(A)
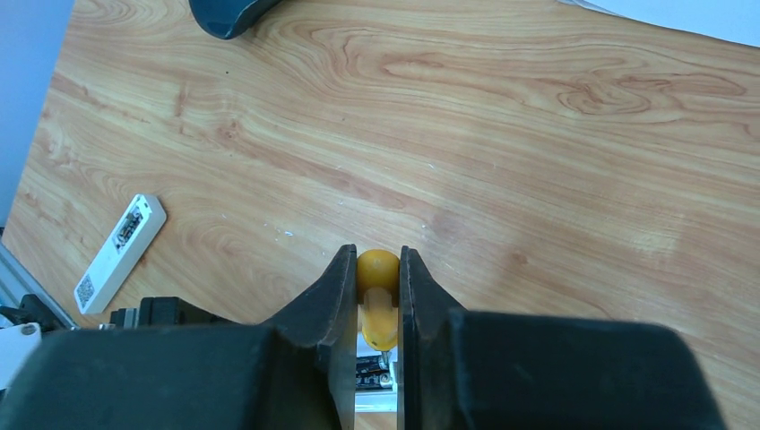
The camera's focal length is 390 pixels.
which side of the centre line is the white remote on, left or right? Left.
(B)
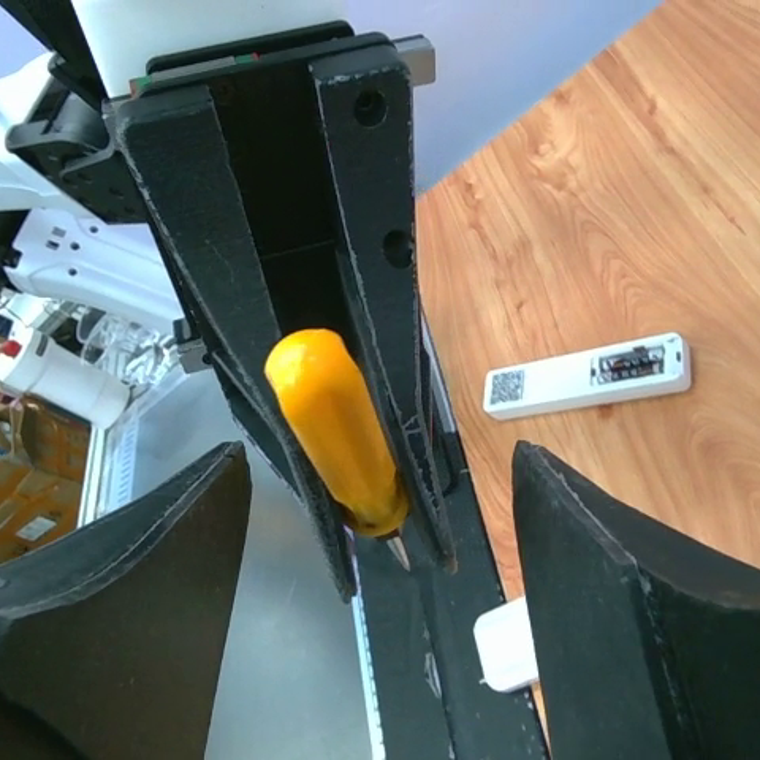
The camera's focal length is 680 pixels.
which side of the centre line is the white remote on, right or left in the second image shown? Right.
